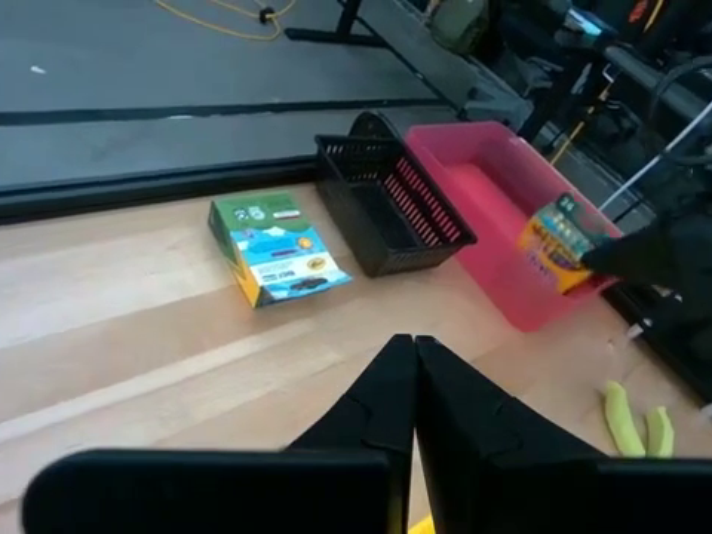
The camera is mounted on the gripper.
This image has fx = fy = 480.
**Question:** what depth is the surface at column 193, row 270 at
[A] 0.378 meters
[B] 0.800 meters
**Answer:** A

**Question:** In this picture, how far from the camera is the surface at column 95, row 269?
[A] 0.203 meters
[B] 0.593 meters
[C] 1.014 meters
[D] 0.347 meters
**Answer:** D

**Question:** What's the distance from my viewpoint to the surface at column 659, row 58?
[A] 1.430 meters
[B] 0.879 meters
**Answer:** B

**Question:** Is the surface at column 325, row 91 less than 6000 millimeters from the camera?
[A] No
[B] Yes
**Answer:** B

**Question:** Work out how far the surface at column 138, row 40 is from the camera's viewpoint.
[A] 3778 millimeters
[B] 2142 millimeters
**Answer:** B

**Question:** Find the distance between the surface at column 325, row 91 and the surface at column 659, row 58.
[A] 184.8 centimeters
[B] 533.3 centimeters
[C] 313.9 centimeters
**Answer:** A

